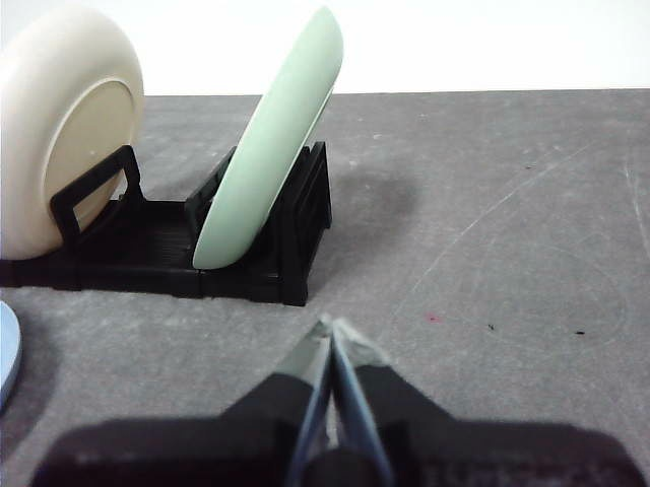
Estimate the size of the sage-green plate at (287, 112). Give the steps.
Actual span ≈ 17.2 cm
Opposite edges: (207, 268), (334, 20)
Apparent span = √((334 - 207)² + (268 - 20)²) = 279 px
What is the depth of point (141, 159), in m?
0.57
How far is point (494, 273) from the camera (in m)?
0.34
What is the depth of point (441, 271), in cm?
34.4
